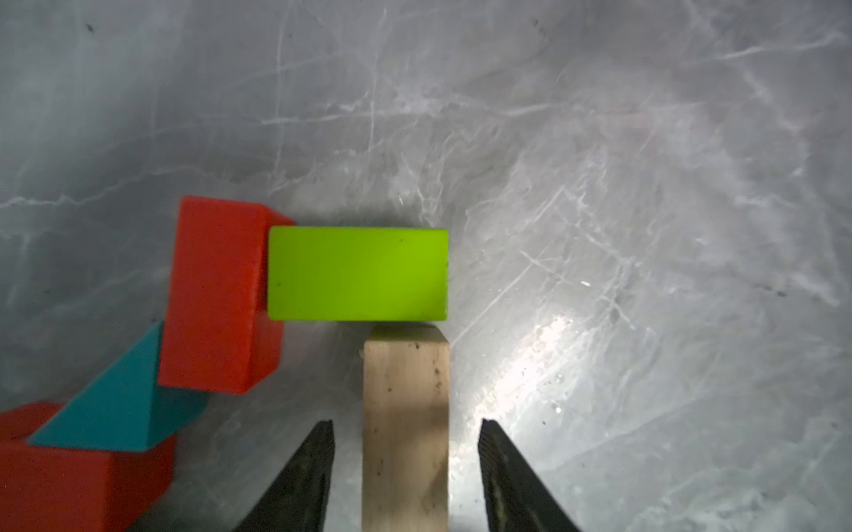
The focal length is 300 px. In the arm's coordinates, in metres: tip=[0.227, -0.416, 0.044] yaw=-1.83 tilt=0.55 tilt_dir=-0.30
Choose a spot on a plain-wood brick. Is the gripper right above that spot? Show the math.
Plain-wood brick: pixel (406, 414)
Going straight down, the gripper lands at: (417, 434)
Error right in the image ~ -0.003 m
Error up in the image ~ 0.008 m
Image right, in the arm's axes = (cos(yaw), sin(yaw)) = (cos(-1.83), sin(-1.83)) = (-0.256, -0.967)
Image up, in the arm's axes = (-sin(yaw), cos(yaw)) = (0.967, -0.256)
Move = error right * image right + error up * image up = -0.003 * (-0.256, -0.967) + 0.008 * (0.967, -0.256) = (0.009, 0.001) m
Target = tip + move = (0.227, -0.416) + (0.009, 0.001) = (0.236, -0.415) m
Distance to move = sqrt(0.009**2 + 0.001**2) = 0.009 m
Lined up (within 0.02 m)? 0.009 < 0.02, so yes
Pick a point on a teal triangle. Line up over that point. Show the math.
Teal triangle: pixel (116, 414)
Going straight down, the gripper lands at: (417, 434)
Error right in the image ~ -0.097 m
Error up in the image ~ 0.006 m
Image right, in the arm's axes = (cos(yaw), sin(yaw)) = (cos(-1.83), sin(-1.83)) = (-0.256, -0.967)
Image up, in the arm's axes = (-sin(yaw), cos(yaw)) = (0.967, -0.256)
Move = error right * image right + error up * image up = -0.097 * (-0.256, -0.967) + 0.006 * (0.967, -0.256) = (0.031, 0.092) m
Target = tip + move = (0.227, -0.416) + (0.031, 0.092) = (0.258, -0.324) m
Distance to move = sqrt(0.031**2 + 0.092**2) = 0.097 m
Lined up already (within 0.02 m)? 0.097 >= 0.02, so no
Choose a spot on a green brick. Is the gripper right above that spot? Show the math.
Green brick: pixel (357, 274)
Going straight down, the gripper lands at: (417, 434)
Error right in the image ~ -0.019 m
Error up in the image ~ 0.048 m
Image right, in the arm's axes = (cos(yaw), sin(yaw)) = (cos(-1.83), sin(-1.83)) = (-0.256, -0.967)
Image up, in the arm's axes = (-sin(yaw), cos(yaw)) = (0.967, -0.256)
Move = error right * image right + error up * image up = -0.019 * (-0.256, -0.967) + 0.048 * (0.967, -0.256) = (0.051, 0.006) m
Target = tip + move = (0.227, -0.416) + (0.051, 0.006) = (0.278, -0.410) m
Distance to move = sqrt(0.051**2 + 0.006**2) = 0.051 m
Lined up (within 0.02 m)? 0.051 >= 0.02, so no
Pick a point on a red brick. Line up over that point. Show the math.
Red brick: pixel (216, 295)
Going straight down, the gripper lands at: (417, 434)
Error right in the image ~ -0.065 m
Error up in the image ~ 0.042 m
Image right, in the arm's axes = (cos(yaw), sin(yaw)) = (cos(-1.83), sin(-1.83)) = (-0.256, -0.967)
Image up, in the arm's axes = (-sin(yaw), cos(yaw)) = (0.967, -0.256)
Move = error right * image right + error up * image up = -0.065 * (-0.256, -0.967) + 0.042 * (0.967, -0.256) = (0.057, 0.052) m
Target = tip + move = (0.227, -0.416) + (0.057, 0.052) = (0.284, -0.364) m
Distance to move = sqrt(0.057**2 + 0.052**2) = 0.077 m
Lined up already (within 0.02 m)? 0.077 >= 0.02, so no
